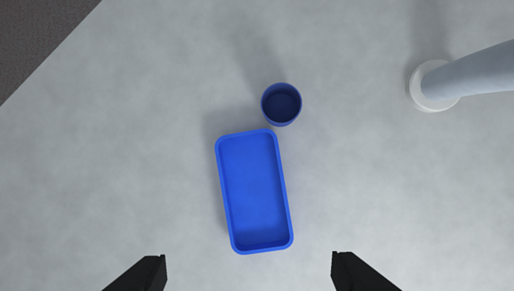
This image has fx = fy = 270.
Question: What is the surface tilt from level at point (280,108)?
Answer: ~0 degrees

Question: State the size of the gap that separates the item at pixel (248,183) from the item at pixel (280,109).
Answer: ~1.0 centimetres

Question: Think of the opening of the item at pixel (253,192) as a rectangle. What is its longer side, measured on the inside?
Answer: ~20.1 centimetres

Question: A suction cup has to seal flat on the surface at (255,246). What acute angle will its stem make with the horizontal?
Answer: ~2 degrees

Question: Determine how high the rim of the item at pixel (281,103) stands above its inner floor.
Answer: ~8.5 centimetres

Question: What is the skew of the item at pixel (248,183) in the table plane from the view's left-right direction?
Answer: ~80 degrees

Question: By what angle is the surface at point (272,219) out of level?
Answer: ~0 degrees

